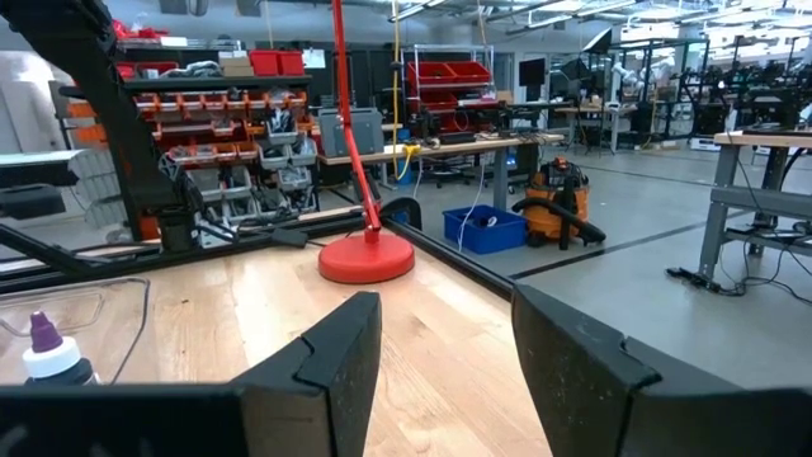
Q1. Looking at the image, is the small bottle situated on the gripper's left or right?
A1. Pretty sure it's left.

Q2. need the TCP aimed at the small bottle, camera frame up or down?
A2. Nudge it down.

